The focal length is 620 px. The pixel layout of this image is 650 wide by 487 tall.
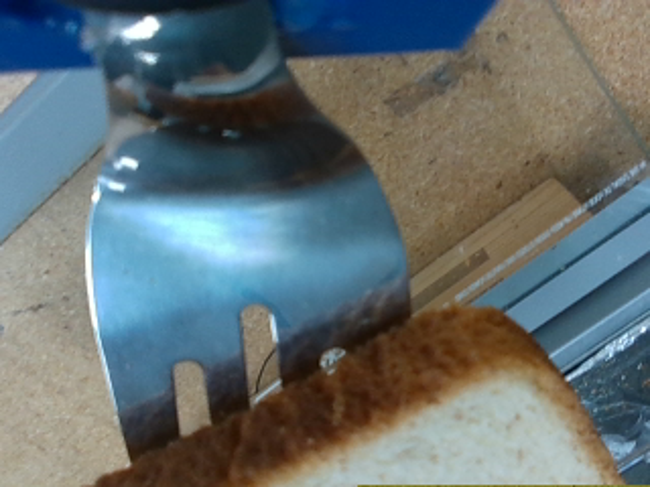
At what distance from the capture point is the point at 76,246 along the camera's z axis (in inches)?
10.85

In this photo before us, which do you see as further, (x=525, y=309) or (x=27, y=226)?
(x=27, y=226)

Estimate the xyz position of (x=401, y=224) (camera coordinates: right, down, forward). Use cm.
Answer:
(3.1, -0.8, 29.0)

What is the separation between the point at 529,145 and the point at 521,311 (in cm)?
8.4

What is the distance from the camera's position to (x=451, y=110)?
265 mm

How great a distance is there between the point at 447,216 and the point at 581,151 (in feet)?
0.22

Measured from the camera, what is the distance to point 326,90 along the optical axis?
0.26m

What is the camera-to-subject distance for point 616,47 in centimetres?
26.2

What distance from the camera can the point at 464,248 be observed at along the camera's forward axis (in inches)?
11.52

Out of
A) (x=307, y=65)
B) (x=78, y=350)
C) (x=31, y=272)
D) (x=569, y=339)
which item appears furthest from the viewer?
(x=78, y=350)

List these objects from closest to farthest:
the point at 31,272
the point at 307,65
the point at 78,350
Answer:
the point at 307,65 < the point at 31,272 < the point at 78,350

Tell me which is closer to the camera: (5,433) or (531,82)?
(531,82)

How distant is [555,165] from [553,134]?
1.5cm

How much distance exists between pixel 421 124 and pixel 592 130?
0.255ft

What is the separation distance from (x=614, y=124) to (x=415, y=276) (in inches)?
4.43

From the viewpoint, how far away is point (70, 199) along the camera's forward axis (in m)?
0.27

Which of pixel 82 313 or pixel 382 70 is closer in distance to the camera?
pixel 382 70

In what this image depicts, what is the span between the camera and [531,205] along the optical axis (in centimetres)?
28.1

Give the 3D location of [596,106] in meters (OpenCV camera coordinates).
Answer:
(0.114, -0.059, 0.272)

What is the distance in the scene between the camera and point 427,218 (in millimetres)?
290

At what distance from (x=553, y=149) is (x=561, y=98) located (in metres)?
0.02

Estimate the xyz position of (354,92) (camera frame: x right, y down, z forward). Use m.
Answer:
(0.008, -0.061, 0.257)

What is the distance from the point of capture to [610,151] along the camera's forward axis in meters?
0.28
